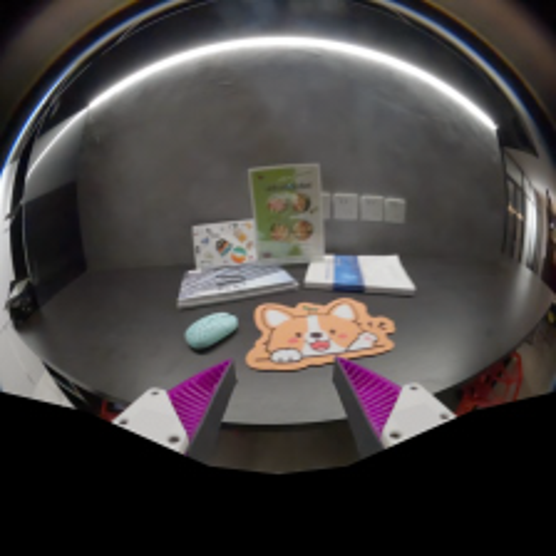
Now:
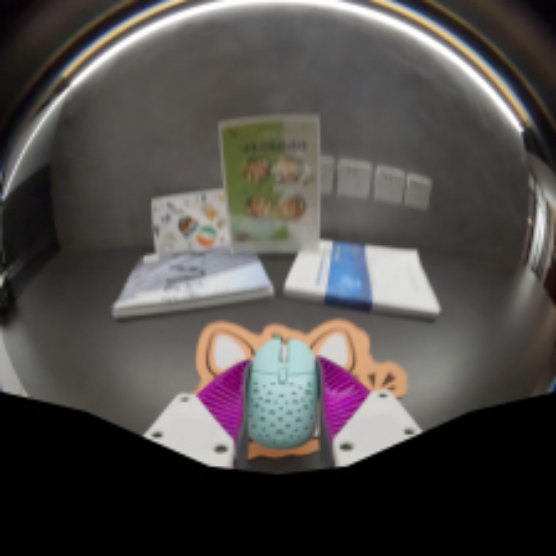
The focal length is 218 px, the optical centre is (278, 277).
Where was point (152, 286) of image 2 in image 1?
[206, 287]
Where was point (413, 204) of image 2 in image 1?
[392, 220]
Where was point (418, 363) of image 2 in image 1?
[401, 317]
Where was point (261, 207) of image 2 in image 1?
[281, 231]
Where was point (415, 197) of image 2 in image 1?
[393, 214]
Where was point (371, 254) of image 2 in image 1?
[362, 260]
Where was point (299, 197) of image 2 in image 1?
[307, 222]
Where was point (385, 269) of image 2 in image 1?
[373, 267]
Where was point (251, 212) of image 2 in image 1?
[274, 235]
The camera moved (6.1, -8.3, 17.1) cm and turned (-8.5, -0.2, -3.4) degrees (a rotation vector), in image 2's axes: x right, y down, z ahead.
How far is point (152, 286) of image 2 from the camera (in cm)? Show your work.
Match in image 1: (206, 287)
Lens distortion: too large to triangulate
Depth ≈ 37.7 cm
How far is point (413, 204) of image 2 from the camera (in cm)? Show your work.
Match in image 1: (392, 220)
Lens distortion: too large to triangulate
Depth ≈ 50.5 cm
